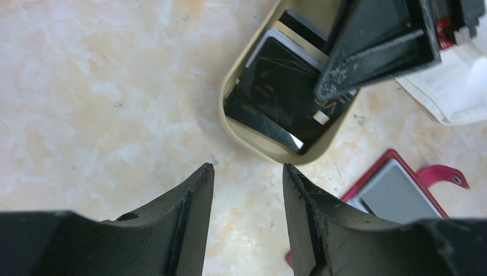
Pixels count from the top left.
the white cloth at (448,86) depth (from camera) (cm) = 26
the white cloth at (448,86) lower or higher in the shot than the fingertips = higher
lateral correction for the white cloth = right
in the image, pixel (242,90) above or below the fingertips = above
